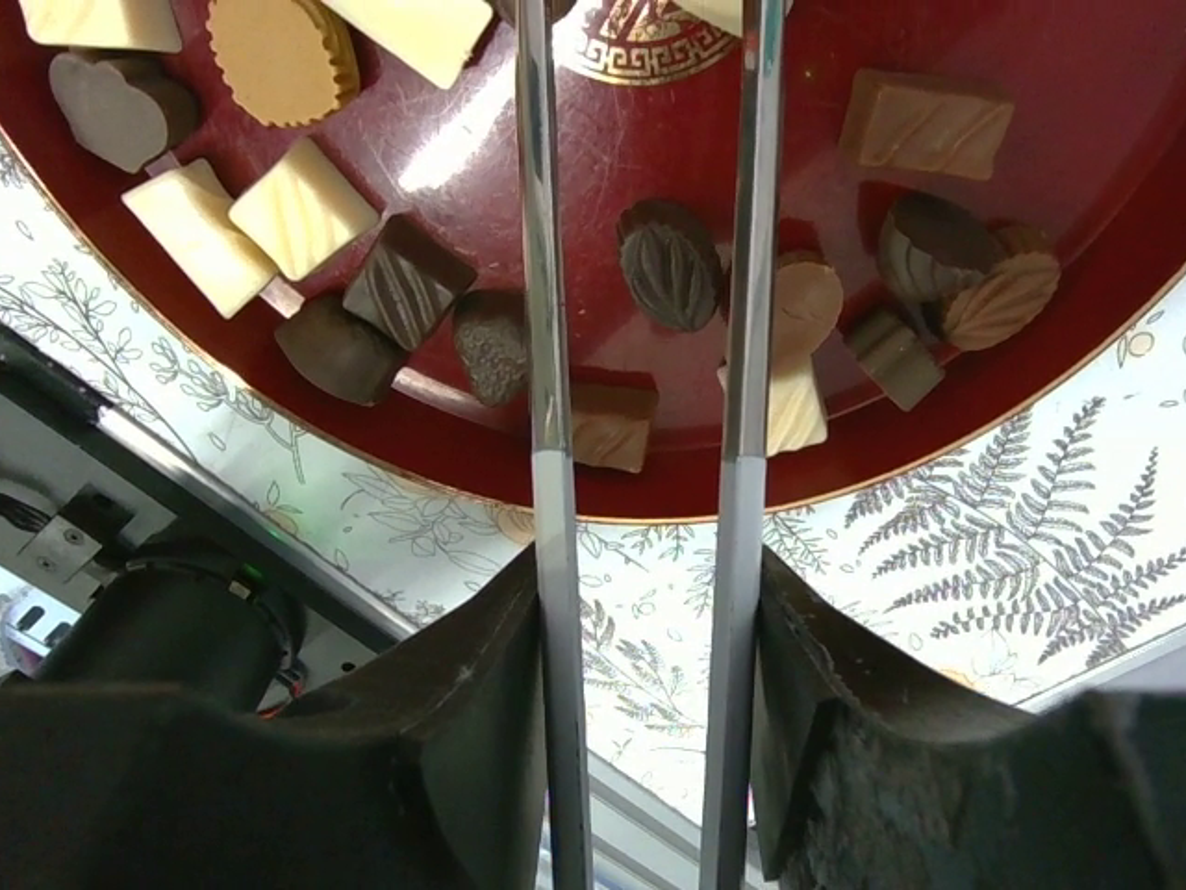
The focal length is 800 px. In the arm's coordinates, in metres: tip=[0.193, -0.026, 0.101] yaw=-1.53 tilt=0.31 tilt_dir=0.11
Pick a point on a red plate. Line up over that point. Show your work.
Red plate: at (1162, 88)
Where the gripper would land: (660, 339)
Error right in the picture ~ 0.122 m
Error up in the picture ~ 0.066 m
Picture right, in the arm's axes = (cos(yaw), sin(yaw)) = (cos(-1.53), sin(-1.53)) = (0.041, -0.999)
Picture up, in the arm's axes = (-sin(yaw), cos(yaw)) = (0.999, 0.041)
Move = error right * picture right + error up * picture up = 0.122 * (0.041, -0.999) + 0.066 * (0.999, 0.041) = (0.071, -0.119) m
Goal = tip + move = (0.193, -0.026) + (0.071, -0.119) = (0.264, -0.145) m
Length of the move = sqrt(0.071**2 + (-0.119)**2) = 0.139 m
Lined up before moving (within 0.02 m)? 0.139 >= 0.02, so no
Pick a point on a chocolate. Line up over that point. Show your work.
Chocolate: at (671, 264)
Where the gripper would land: (660, 339)
Error right in the picture ~ 0.004 m
Error up in the picture ~ 0.028 m
Picture right, in the arm's axes = (cos(yaw), sin(yaw)) = (cos(-1.53), sin(-1.53)) = (0.041, -0.999)
Picture up, in the arm's axes = (-sin(yaw), cos(yaw)) = (0.999, 0.041)
Move = error right * picture right + error up * picture up = 0.004 * (0.041, -0.999) + 0.028 * (0.999, 0.041) = (0.028, -0.003) m
Goal = tip + move = (0.193, -0.026) + (0.028, -0.003) = (0.221, -0.029) m
Length of the move = sqrt(0.028**2 + (-0.003)**2) = 0.028 m
Lined up before moving (within 0.02 m)? 0.028 >= 0.02, so no
